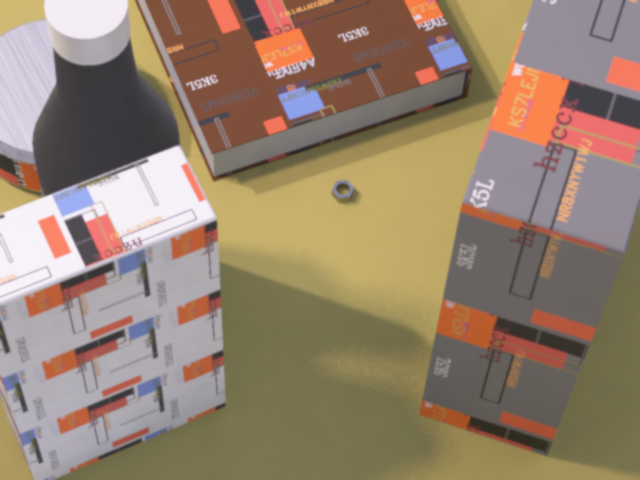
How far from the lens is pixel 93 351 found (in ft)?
2.323

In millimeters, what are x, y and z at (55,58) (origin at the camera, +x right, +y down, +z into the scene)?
(-99, -68, 662)

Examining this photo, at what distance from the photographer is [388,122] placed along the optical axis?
894 mm

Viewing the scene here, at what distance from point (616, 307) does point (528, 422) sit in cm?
9.4

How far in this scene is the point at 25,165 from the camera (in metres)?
0.845

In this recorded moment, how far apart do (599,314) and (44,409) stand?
23.1 cm

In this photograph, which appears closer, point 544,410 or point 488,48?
point 544,410

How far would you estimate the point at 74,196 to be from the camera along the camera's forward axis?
0.662 m

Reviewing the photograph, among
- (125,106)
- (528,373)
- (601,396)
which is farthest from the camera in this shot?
(601,396)

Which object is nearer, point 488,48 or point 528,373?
point 528,373

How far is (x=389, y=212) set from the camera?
2.856ft

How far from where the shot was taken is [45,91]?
857 mm

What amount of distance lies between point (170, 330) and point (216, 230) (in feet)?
0.236

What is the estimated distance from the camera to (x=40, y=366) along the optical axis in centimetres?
69.8

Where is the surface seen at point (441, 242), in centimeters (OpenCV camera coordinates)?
(5.9, 0.1, 86.3)

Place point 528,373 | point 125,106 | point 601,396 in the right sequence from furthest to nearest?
point 601,396 > point 528,373 > point 125,106

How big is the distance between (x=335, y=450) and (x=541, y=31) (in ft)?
0.763

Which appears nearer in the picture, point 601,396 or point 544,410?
point 544,410

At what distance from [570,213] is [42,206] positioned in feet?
0.639

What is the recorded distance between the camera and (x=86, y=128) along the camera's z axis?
68.6cm

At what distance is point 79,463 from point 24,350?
13.1cm

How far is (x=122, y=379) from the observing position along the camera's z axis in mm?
743

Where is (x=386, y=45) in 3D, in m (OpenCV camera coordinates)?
(0.033, -0.097, 0.885)
